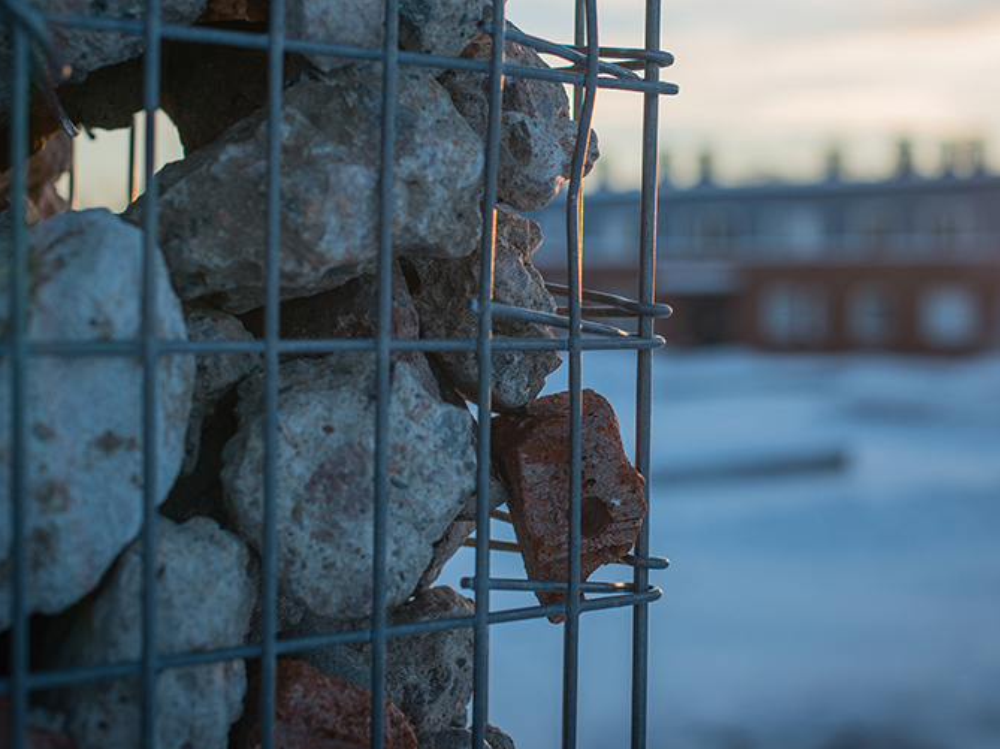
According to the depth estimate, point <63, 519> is 79.2 cm from the camera.
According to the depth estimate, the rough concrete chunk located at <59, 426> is 79.1 cm from the camera.
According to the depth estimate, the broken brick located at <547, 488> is 94.9 cm from the camera.
